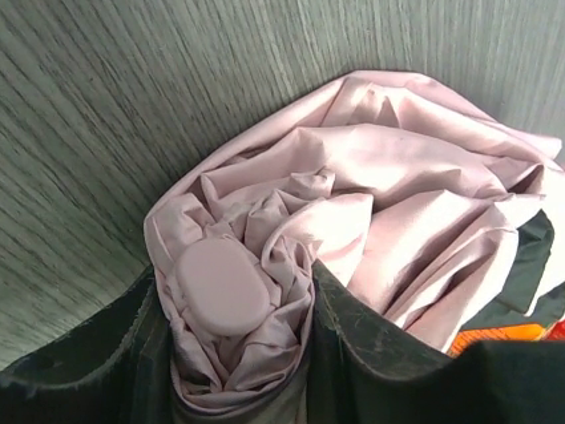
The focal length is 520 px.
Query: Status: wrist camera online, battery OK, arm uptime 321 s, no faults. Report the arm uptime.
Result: 321 s
Query: From this vantage point, how far off is the spot at (383, 189), in inches? Answer in JSON.
Result: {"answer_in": 6.4}
Query: Find the distance between the surface at (43, 269) and the camera. Measure in inches. Answer in JSON.
Result: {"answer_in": 4.9}
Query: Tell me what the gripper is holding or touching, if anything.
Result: The gripper is around a bundle of pink fabric with a rounded pink end.
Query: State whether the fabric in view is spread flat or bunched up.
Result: Bunched up and creased
Query: How far apart, point to point, are the rounded pink cap at (220, 282) and the spot at (383, 189), in inches? Answer in JSON.
Result: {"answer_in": 2.9}
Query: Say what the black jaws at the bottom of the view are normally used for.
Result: Gripping and picking up objects
